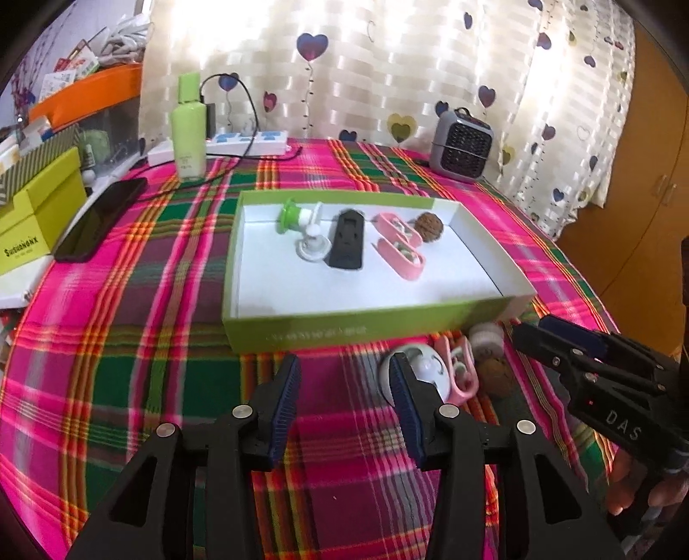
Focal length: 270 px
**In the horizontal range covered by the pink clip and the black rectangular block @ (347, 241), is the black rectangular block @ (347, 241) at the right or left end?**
left

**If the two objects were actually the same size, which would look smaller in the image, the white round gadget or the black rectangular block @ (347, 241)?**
the black rectangular block

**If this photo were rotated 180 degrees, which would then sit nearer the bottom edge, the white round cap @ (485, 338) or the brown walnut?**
the brown walnut

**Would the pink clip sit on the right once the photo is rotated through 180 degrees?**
no

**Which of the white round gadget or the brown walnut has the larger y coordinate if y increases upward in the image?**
the brown walnut

